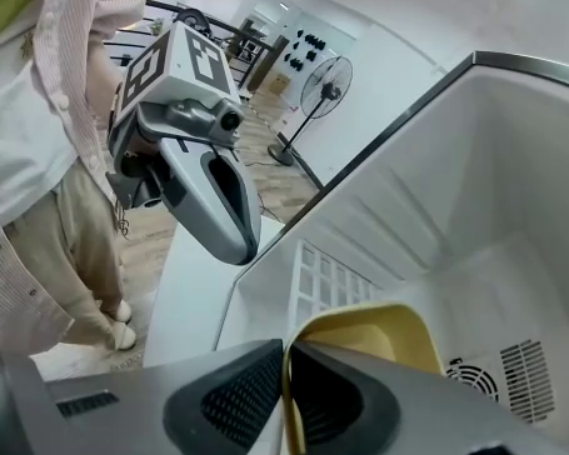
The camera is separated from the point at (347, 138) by 227cm.
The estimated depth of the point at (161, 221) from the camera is 117cm.
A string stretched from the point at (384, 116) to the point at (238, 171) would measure 247cm.
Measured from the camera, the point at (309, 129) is 257cm away.
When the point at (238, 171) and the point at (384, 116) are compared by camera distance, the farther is the point at (384, 116).
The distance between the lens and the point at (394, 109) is 183cm.
